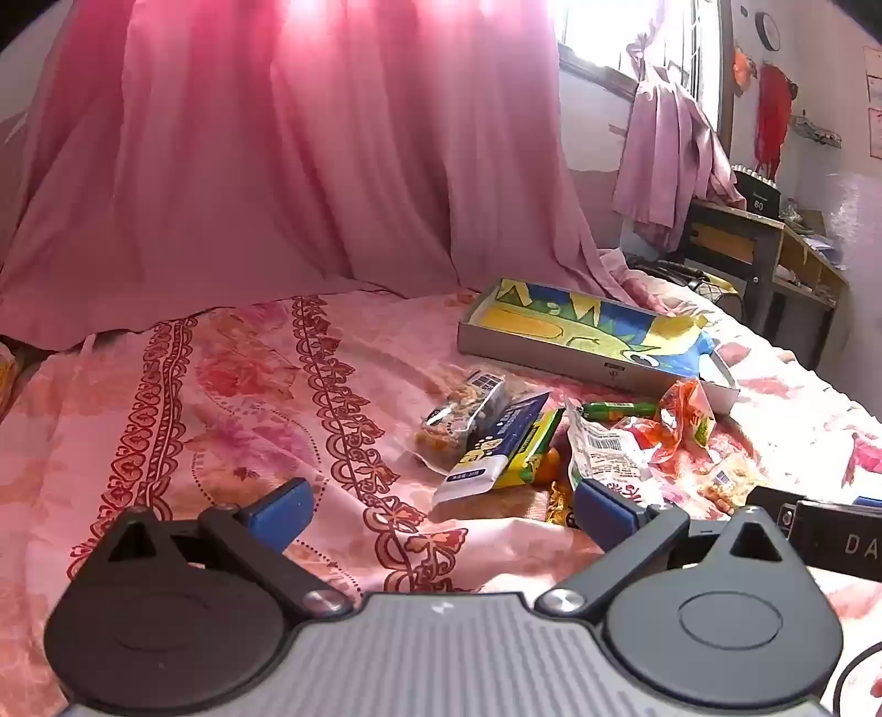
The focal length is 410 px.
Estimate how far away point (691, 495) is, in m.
0.297
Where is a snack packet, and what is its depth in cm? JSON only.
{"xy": [469, 409], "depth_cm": 33.0}
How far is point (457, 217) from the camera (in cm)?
71.7
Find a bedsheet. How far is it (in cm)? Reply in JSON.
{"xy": [182, 417], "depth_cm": 28.7}
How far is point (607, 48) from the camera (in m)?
0.763
